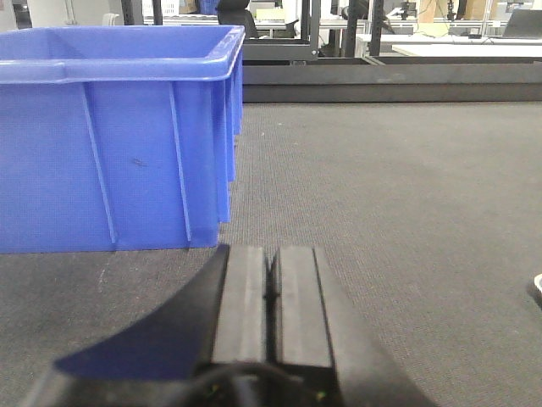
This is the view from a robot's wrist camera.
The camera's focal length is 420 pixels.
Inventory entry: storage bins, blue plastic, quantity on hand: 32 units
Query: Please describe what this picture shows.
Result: The picture shows a gripper extending over a plain grey-brown surface, with a large blue bin on the left and a cluttered indoor workspace in the background.
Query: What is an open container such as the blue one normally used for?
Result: Holding or storing items
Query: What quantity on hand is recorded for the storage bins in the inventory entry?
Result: The recorded quantity on hand is 32 units.
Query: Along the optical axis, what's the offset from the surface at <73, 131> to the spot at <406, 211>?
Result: 139 millimetres
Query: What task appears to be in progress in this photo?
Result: No specific task is evident, as the gripper does not appear to be holding anything.
